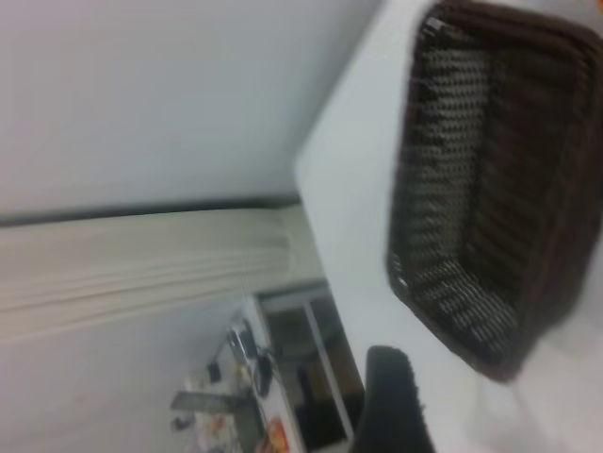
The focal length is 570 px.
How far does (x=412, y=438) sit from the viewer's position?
86 mm

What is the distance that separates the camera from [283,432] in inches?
46.57

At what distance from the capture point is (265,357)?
1.202 metres

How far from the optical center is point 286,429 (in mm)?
1160

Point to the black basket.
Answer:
(490, 180)

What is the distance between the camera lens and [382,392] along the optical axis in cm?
10.1

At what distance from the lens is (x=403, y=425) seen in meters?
0.090

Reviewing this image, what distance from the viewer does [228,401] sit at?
1.410 metres
